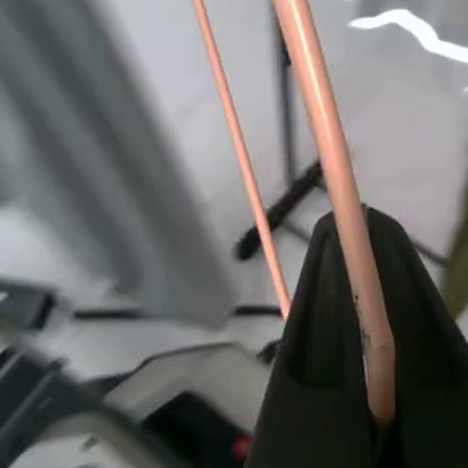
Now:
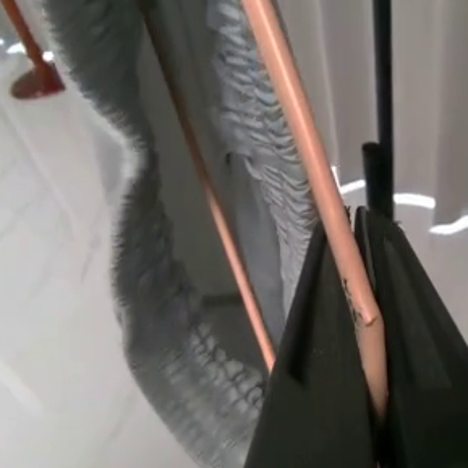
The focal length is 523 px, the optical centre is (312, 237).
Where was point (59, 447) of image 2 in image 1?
out of view
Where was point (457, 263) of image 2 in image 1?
[374, 59]
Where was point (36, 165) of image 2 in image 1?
out of view
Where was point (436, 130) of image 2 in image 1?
out of view
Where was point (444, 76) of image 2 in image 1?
out of view
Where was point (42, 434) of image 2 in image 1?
out of view
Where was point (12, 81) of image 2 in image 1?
out of view
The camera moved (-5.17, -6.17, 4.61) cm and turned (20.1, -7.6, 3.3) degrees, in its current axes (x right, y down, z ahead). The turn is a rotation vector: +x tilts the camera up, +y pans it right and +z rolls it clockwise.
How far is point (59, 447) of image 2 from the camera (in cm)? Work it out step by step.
Match in image 1: out of view, so can't triangulate
Estimated depth ≈ 122.4 cm
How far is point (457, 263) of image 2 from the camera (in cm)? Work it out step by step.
Match in image 1: (374, 59)
Lens distortion: small
Corrected for the turn = (374, 59) rotated by (-20.1, 7.6, -3.3) degrees = (436, 242)
Parallax in x = 436 - 457 = -21 px
Pixels from centre = 436 - 312 = 124 px
Depth = (focal length × move right - pixels from centre × move ahead) / parallax = (523 × (-5.17) - 124 × 4.61) / (-21) = (-2703.91 - 571.64) / (-21) = -3275.55 / (-21) = 156.0 cm
